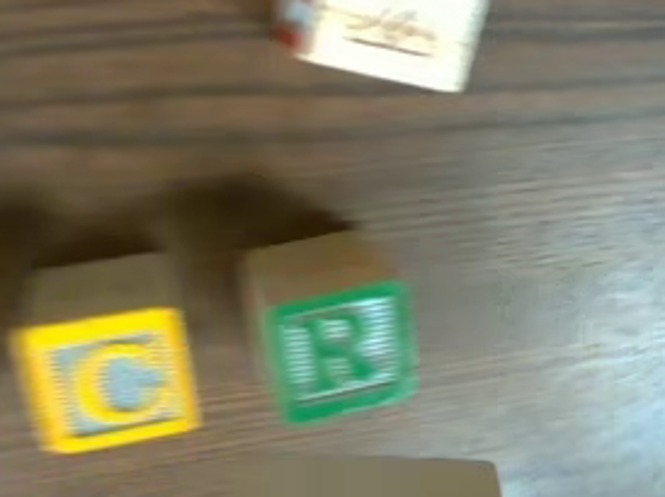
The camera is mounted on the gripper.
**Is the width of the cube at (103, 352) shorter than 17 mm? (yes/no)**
no

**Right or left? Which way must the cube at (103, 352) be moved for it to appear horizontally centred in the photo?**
right

